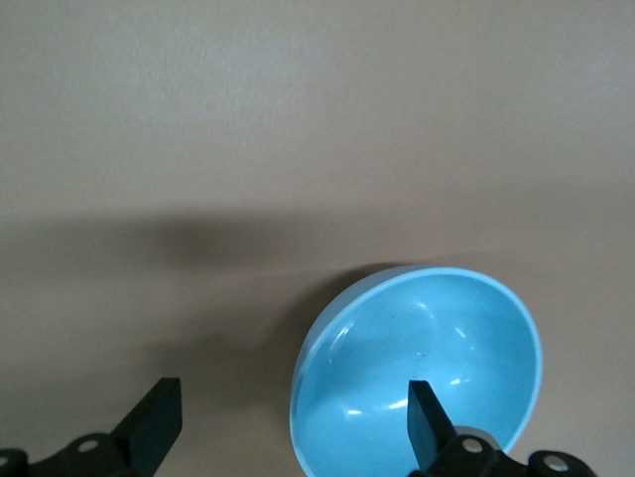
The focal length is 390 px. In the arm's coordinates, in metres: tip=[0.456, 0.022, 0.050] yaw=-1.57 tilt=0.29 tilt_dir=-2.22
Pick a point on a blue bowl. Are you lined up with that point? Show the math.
Blue bowl: pixel (450, 328)
Spot straight below the gripper: (295, 386)
Error right in the image: about 0.100 m
Error up in the image: about -0.007 m, ignoring height (the point only appears above the landing spot because of the viewpoint)
Image right, in the arm's axes = (cos(yaw), sin(yaw)) = (cos(-1.57), sin(-1.57)) = (0.001, -1.000)
Image up, in the arm's axes = (-sin(yaw), cos(yaw)) = (1.000, 0.001)
Move = error right * image right + error up * image up = 0.100 * (0.001, -1.000) + (-0.007) * (1.000, 0.001) = (-0.007, -0.100) m
Goal = tip + move = (0.456, 0.022) + (-0.007, -0.100) = (0.449, -0.078) m
Length of the move = sqrt((-0.007)^2 + (-0.100)^2) = 0.100 m
Lined up (within 0.02 m)? 0.100 >= 0.02, so no
